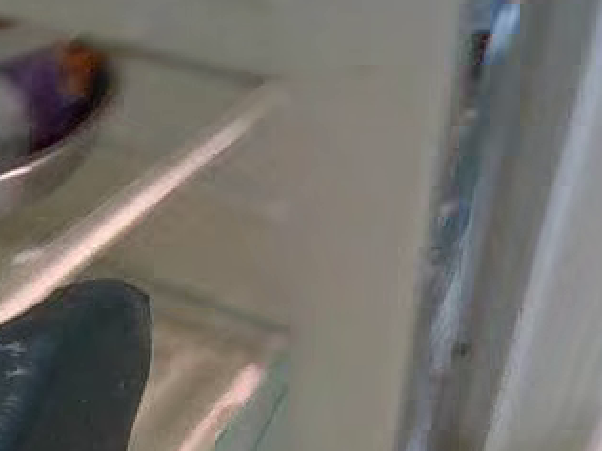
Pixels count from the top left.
For the spot at (574, 136) versus the spot at (12, 210), the deeper object is the spot at (574, 136).
The camera depth at the spot at (599, 137) is 0.33 m.
Between the spot at (35, 450) and the spot at (321, 115), the object deeper in the scene is the spot at (321, 115).
Along the optical axis, the spot at (265, 333) is offset behind the spot at (256, 63) by 0.10 m.
